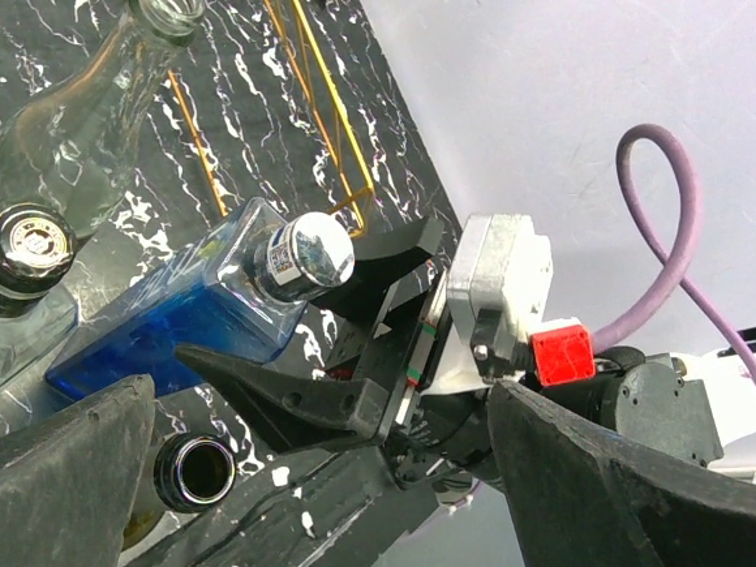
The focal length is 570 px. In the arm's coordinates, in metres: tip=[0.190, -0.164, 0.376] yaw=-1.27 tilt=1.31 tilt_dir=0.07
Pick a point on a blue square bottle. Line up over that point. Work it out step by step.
Blue square bottle: at (220, 300)
Where the gripper would land: (2, 470)
Offset right in the image ≈ 0.024 m
Offset up in the image ≈ 0.062 m
Image right, in the arm's axes = (cos(yaw), sin(yaw)) = (cos(-1.27), sin(-1.27)) = (0.296, -0.955)
Image up, in the arm's axes = (-sin(yaw), cos(yaw)) = (0.955, 0.296)
Move = offset right × image right + offset up × image up = 0.024 × (0.296, -0.955) + 0.062 × (0.955, 0.296) = (0.066, -0.005) m
Goal = tip + move = (0.190, -0.164) + (0.066, -0.005) = (0.256, -0.169) m
Distance to move = √(0.066² + (-0.005)²) = 0.066 m
Lined up before moving (within 0.02 m)? 0.066 ≥ 0.02, so no
